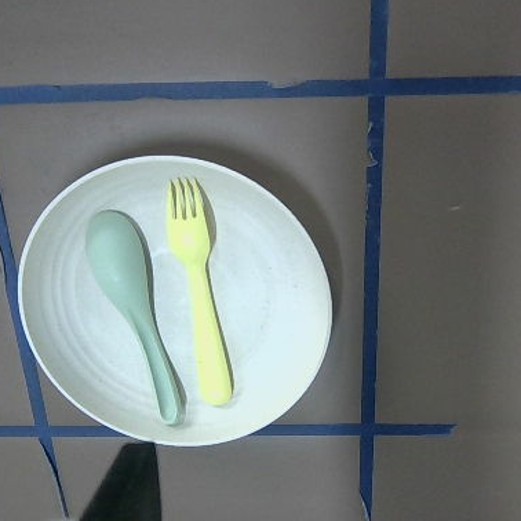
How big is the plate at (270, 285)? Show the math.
Actual size ≈ 19.5 cm
Edge pixels: (19, 300), (330, 300)
Apparent size = 330 - 19 = 311 px
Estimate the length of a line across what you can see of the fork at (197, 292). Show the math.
Actual size ≈ 15.5 cm
Edge pixels: (179, 178), (215, 404)
Apparent size = sqrt((215 - 179)^2 + (404 - 178)^2) = 229 px
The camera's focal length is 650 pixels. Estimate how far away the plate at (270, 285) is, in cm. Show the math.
Depth = focal length * actual size / apparent size = 650 * 19.5 / 311 = 40.8 cm
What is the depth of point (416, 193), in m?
0.400
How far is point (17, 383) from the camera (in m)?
0.460
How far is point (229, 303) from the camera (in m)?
0.429
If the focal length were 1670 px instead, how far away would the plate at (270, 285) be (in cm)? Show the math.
Depth = focal length * actual size / apparent size = 1670 * 19.5 / 311 = 104.7 cm
